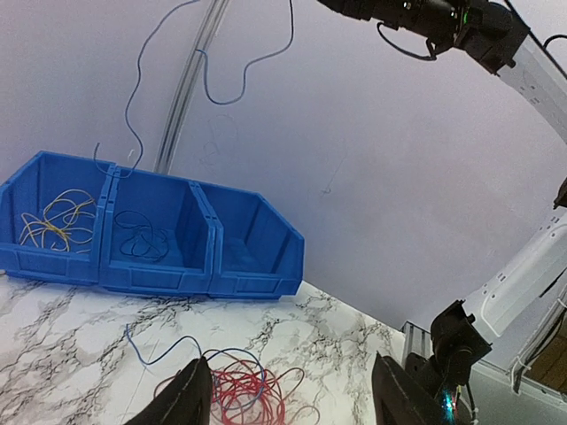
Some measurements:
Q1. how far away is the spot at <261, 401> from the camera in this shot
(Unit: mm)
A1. Estimated at 288 millimetres.

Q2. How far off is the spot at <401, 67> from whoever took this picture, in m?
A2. The camera is 0.507 metres from the spot at <401, 67>.

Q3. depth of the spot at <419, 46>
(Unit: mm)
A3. I'd say 483 millimetres.

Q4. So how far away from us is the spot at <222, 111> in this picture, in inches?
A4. Around 27.0 inches.

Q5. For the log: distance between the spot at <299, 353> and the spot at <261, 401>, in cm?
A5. 11.1 centimetres or so.

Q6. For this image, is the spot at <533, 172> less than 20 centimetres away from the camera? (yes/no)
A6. No

